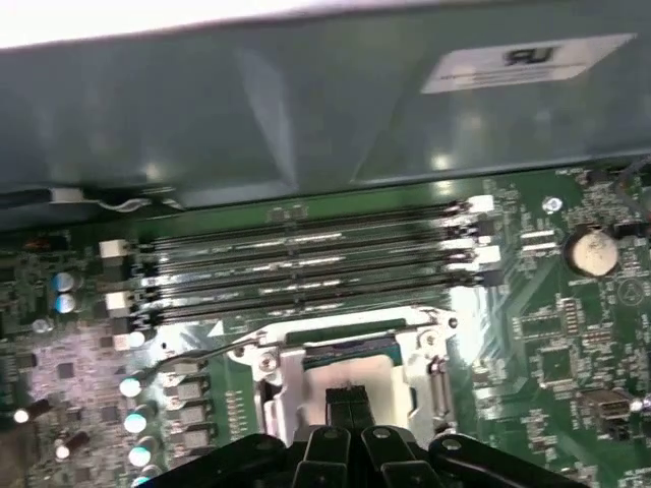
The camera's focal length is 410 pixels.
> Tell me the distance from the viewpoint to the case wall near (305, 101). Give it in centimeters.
7.5 centimeters
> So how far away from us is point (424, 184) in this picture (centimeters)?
17.7 centimeters
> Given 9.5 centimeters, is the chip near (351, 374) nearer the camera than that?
no
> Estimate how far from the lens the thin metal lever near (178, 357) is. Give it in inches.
6.8 inches
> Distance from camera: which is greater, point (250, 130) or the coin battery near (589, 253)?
the coin battery near (589, 253)
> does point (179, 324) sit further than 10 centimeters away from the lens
yes
